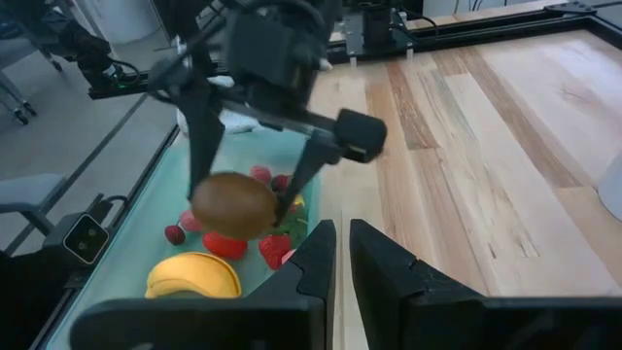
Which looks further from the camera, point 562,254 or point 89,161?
point 89,161

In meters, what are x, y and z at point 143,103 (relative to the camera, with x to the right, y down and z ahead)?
(-1.432, -0.618, 2.665)

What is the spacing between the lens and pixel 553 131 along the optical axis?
39.3cm

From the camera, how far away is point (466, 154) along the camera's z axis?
0.388 meters

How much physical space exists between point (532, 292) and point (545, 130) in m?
0.235

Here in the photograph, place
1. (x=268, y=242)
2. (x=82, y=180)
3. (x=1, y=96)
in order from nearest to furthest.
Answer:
(x=268, y=242) → (x=82, y=180) → (x=1, y=96)

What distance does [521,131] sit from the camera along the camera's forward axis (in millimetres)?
401

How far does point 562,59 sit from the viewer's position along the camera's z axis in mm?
508

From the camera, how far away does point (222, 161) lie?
1.379ft

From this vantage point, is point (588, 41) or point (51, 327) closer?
point (51, 327)

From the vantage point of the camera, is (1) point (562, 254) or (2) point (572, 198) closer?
(1) point (562, 254)

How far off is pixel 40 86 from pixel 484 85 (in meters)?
4.396

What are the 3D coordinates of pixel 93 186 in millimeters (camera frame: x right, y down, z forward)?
(-1327, 61, 1903)

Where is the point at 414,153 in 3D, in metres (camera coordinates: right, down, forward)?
(0.132, -0.030, 0.406)

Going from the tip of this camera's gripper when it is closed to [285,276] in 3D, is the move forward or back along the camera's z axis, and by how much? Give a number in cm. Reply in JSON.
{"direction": "back", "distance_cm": 4.4}

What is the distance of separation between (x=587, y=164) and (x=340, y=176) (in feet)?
0.901

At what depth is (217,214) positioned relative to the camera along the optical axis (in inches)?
9.08

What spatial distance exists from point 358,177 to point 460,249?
142 mm

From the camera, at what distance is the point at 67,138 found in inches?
94.67

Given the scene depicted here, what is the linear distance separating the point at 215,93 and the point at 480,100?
0.397 m

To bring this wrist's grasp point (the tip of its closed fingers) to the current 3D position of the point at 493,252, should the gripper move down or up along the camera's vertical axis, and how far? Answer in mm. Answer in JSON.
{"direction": "down", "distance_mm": 52}

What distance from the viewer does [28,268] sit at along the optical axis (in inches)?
13.97

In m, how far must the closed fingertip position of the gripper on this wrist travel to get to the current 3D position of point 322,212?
0.250

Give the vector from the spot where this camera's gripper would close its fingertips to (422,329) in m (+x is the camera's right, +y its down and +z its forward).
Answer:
(0.010, 0.009, -0.052)

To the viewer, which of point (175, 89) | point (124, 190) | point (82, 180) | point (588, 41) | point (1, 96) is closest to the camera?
point (175, 89)

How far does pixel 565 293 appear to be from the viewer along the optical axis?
0.832 ft

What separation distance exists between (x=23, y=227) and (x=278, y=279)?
2255 mm
